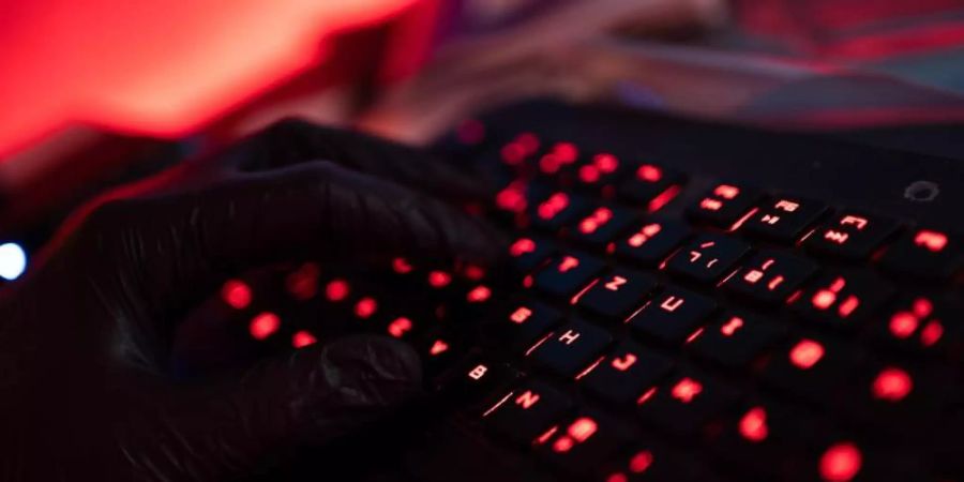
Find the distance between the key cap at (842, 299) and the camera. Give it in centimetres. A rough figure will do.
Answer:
22 cm
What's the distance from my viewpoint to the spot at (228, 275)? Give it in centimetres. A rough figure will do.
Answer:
28 cm
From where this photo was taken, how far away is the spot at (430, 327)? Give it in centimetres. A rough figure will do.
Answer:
26 cm
